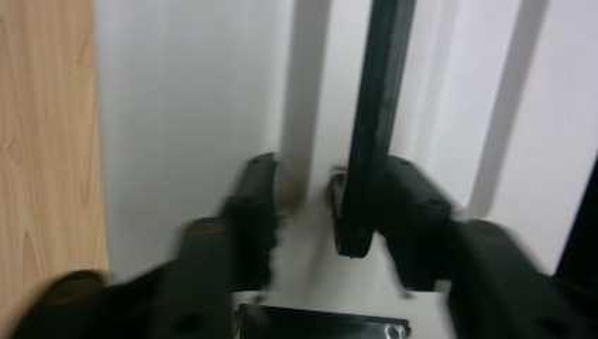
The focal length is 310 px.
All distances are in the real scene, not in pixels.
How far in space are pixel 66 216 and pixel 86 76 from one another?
0.410 ft

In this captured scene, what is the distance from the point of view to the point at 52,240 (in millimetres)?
275

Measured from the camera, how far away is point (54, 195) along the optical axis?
264mm

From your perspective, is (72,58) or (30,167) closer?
(72,58)

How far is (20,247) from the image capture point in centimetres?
27.7

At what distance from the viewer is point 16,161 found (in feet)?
0.84

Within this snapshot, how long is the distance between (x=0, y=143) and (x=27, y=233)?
0.08 metres

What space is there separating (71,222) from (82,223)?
10 millimetres

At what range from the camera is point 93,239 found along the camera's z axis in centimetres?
27.5

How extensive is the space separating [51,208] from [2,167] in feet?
0.16

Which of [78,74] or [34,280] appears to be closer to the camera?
[78,74]

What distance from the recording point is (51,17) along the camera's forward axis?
0.752 feet

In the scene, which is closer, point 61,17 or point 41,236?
point 61,17

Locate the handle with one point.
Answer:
[370,127]

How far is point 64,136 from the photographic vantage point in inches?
9.87

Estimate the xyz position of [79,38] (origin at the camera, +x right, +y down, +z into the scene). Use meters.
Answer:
(-0.168, -0.100, 0.232)

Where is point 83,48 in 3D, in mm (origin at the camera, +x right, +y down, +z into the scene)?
(-166, -93, 234)

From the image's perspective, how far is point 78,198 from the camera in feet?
0.87
